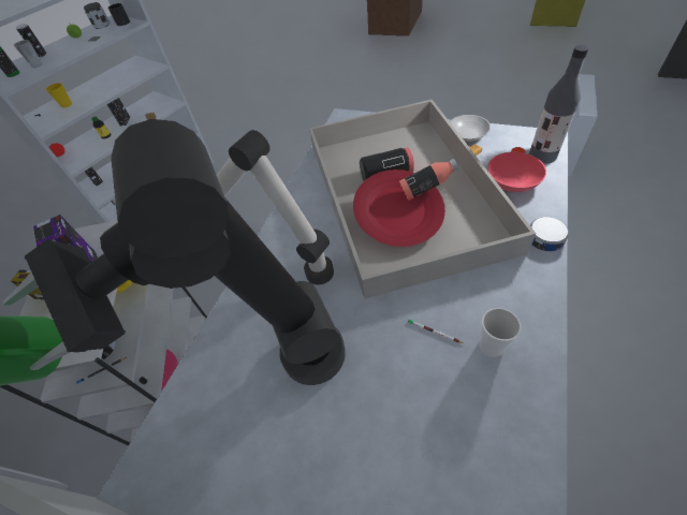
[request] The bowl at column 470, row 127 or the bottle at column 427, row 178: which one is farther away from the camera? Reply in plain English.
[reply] That's the bowl.
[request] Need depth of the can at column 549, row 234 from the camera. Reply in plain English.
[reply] 35.9 inches or so.
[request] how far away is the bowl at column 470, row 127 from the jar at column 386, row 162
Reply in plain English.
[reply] I get 14.4 inches.
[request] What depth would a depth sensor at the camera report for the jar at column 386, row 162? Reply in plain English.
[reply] Roughly 42.2 inches.
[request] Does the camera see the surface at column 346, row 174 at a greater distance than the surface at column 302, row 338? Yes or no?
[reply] Yes.
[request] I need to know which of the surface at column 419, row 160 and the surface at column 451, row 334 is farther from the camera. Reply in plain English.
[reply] Farther: the surface at column 419, row 160
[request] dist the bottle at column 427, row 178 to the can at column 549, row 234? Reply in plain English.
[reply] About 12.2 inches.
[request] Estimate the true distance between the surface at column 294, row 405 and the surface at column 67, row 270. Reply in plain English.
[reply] Somewhere around 18.5 inches.
